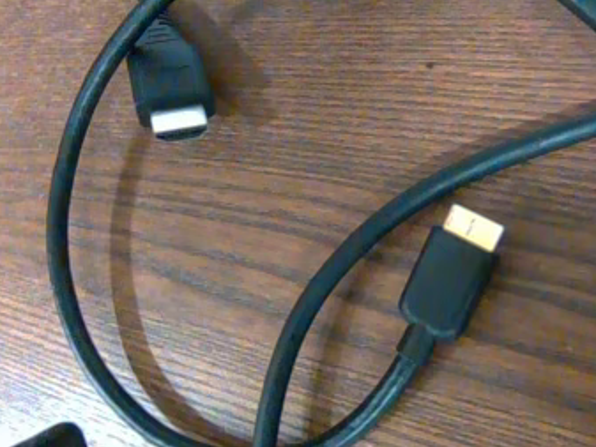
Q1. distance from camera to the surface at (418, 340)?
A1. Roughly 0.123m

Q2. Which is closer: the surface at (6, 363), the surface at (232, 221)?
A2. The surface at (232, 221)

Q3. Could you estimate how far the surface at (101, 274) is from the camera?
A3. Roughly 0.185m

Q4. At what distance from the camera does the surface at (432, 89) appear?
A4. Roughly 0.144m

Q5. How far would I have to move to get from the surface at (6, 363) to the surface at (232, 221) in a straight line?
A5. Roughly 0.094m

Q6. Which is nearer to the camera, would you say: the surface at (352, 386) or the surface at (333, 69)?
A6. The surface at (352, 386)

